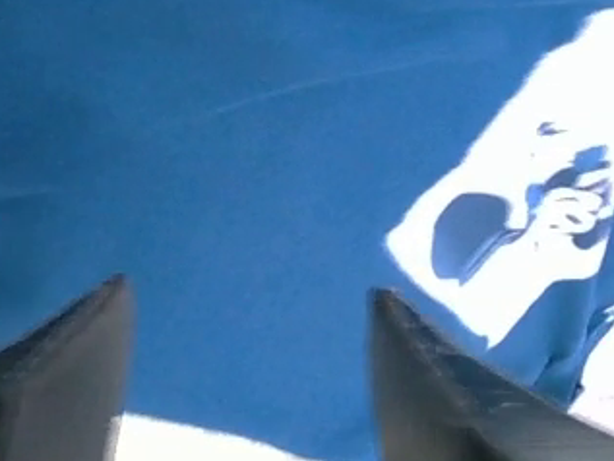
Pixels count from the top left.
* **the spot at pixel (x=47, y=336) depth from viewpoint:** 11.1 cm
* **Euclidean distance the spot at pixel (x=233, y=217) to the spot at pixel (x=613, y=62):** 23.2 cm
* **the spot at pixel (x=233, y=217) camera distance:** 29.8 cm
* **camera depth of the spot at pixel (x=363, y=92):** 30.0 cm
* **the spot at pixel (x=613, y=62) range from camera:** 40.1 cm
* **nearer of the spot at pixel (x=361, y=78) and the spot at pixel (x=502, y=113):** The spot at pixel (x=361, y=78)
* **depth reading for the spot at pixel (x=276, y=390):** 38.8 cm
